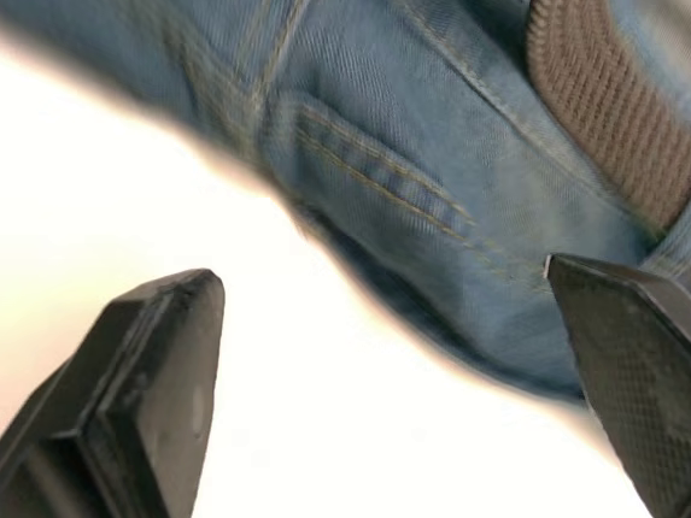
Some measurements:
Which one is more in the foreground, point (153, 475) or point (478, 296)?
point (153, 475)
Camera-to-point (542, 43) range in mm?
142 mm
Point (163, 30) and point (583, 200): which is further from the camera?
point (583, 200)
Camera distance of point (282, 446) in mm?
154 mm
